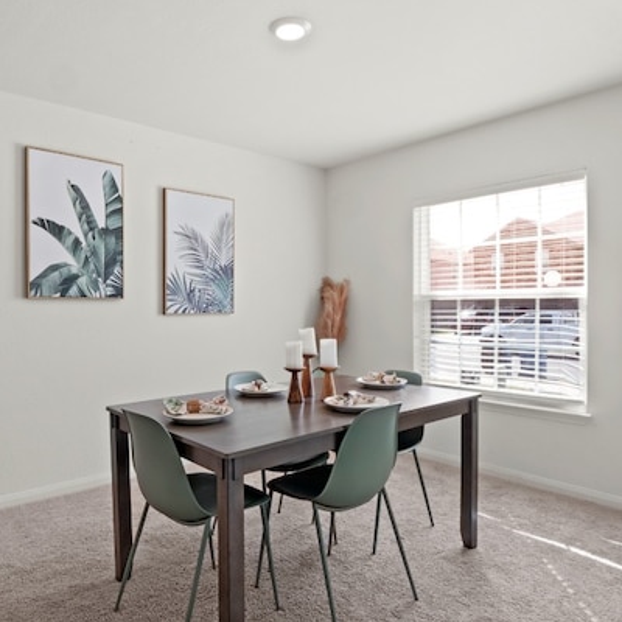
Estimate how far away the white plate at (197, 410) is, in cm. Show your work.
Endpoints: (162, 413), (233, 409)
Physical size ≈ 28.1 cm
Apparent size = √((233 - 162)² + (413 - 409)²) = 71 px
Focal length ≈ 530 px
Depth = focal length × physical size / apparent size = 530 × 28.1 / 71 = 209.8 cm
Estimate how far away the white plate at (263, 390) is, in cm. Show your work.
Endpoints: (234, 390), (286, 390)
Physical size ≈ 26.1 cm
Apparent size = 286 - 234 = 52 px
Depth = focal length × physical size / apparent size = 530 × 26.1 / 52 = 266.0 cm
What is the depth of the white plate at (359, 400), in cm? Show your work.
Endpoints: (322, 400), (389, 403)
Physical size ≈ 29.8 cm
Apparent size = √((389 - 322)² + (403 - 400)²) = 67 px
Depth = focal length × physical size / apparent size = 530 × 29.8 / 67 = 235.7 cm
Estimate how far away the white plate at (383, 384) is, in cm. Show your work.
Endpoints: (356, 382), (406, 384)
Physical size ≈ 27.0 cm
Apparent size = √((406 - 356)² + (384 - 382)²) = 50 px
Depth = focal length × physical size / apparent size = 530 × 27.0 / 50 = 286.2 cm
